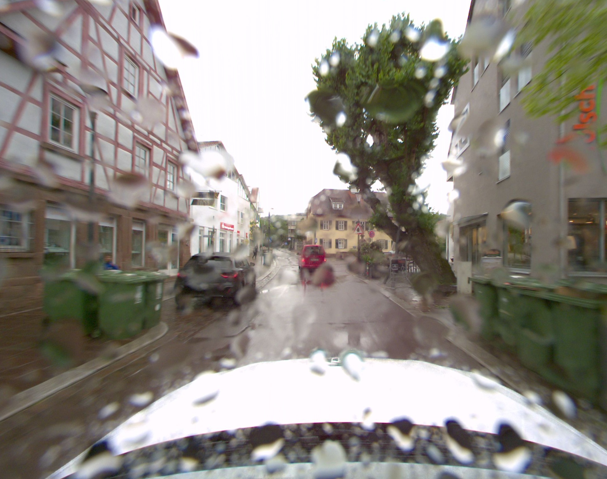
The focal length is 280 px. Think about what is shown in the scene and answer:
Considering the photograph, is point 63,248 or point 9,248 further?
point 63,248

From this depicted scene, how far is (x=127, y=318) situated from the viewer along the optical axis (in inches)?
204

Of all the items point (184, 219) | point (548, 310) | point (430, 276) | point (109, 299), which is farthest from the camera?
point (184, 219)

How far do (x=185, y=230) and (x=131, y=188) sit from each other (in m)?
3.80

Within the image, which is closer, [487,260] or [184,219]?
[487,260]

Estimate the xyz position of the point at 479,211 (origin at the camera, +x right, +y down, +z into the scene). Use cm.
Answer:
(899, -138, 1343)

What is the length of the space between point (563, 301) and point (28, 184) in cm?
1024

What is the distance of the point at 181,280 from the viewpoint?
7.79m

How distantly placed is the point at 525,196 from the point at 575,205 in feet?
13.5

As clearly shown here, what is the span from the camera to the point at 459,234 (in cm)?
1643

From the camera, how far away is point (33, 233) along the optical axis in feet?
24.5

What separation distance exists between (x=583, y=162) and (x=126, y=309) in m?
12.4

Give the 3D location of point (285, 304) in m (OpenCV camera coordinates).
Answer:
(-0.44, 1.81, 7.88)

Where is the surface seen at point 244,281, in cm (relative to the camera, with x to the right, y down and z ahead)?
(-155, 116, 792)

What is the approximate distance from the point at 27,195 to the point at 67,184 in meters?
1.11

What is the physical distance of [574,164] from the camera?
26.0 feet

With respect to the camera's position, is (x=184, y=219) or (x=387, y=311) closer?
(x=387, y=311)

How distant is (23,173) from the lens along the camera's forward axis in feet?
23.9

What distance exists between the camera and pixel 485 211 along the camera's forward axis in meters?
12.8

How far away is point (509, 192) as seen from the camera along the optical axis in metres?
10.5

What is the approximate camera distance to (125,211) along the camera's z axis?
10337 mm

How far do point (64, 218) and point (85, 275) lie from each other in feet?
14.1

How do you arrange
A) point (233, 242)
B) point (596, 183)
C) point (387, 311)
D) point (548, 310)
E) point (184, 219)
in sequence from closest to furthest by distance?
point (548, 310) → point (387, 311) → point (596, 183) → point (184, 219) → point (233, 242)
